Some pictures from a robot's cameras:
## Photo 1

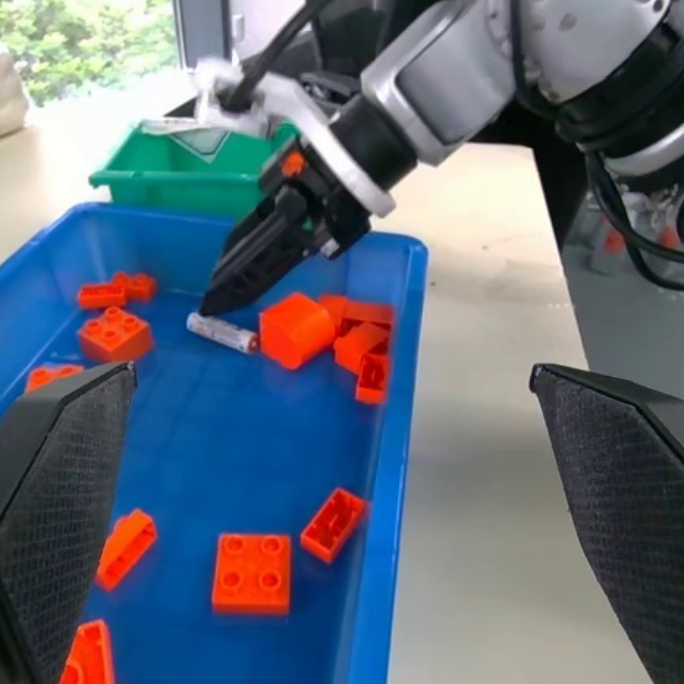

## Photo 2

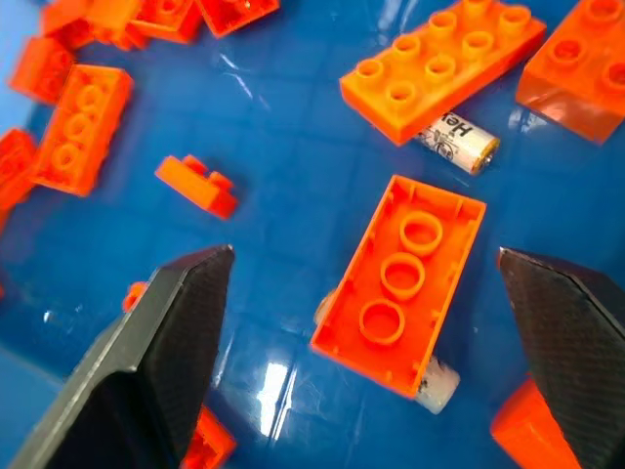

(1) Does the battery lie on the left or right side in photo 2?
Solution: right
